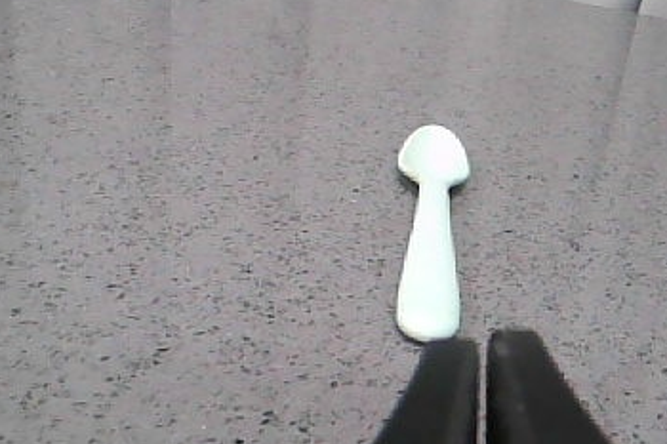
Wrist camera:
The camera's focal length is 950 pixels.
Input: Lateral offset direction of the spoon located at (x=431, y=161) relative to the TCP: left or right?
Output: left
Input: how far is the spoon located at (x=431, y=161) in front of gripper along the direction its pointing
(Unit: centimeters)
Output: 29.0 cm
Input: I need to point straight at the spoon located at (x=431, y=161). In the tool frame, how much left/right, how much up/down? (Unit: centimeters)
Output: left 1.4 cm and down 8.3 cm
